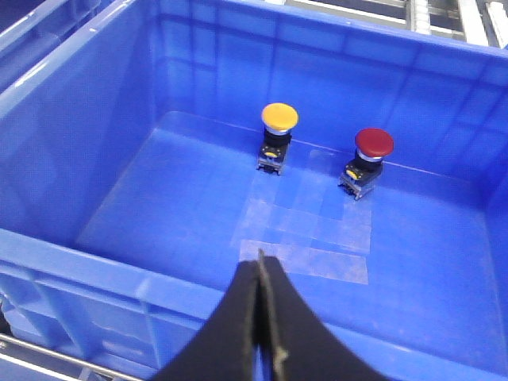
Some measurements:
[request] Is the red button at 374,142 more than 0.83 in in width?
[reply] yes
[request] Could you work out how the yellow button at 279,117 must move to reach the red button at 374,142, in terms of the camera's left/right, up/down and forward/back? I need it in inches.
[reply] 3.7 in to the right / 1.1 in down / 0.4 in back
